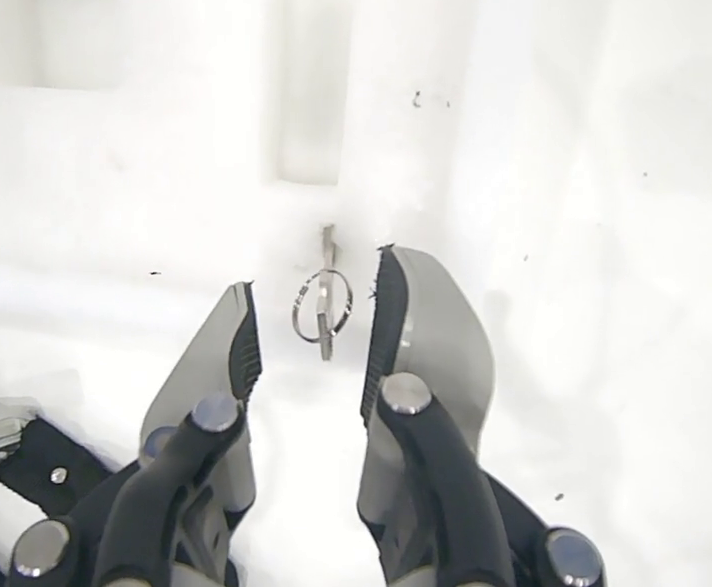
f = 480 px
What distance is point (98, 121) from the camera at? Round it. 15 cm.
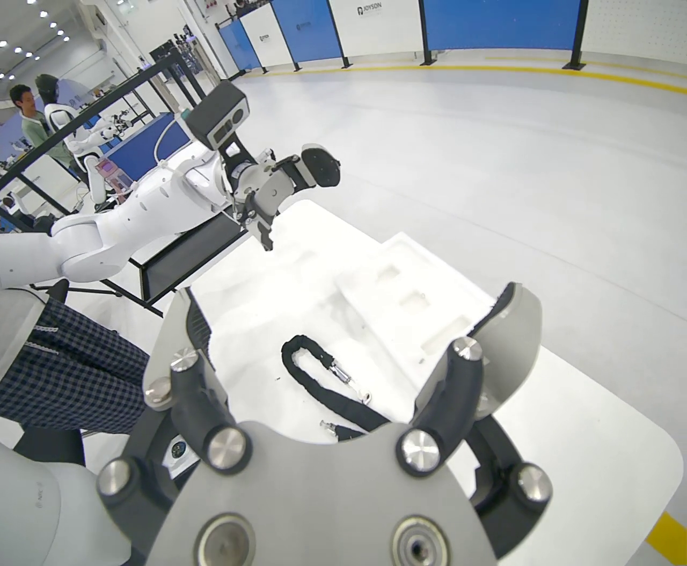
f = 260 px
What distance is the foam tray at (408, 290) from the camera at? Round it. 52 cm.
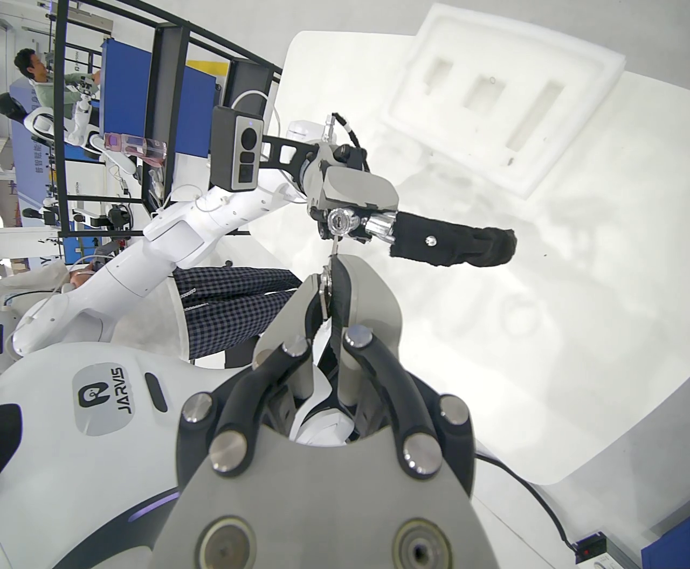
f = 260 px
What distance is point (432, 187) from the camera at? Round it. 49 cm.
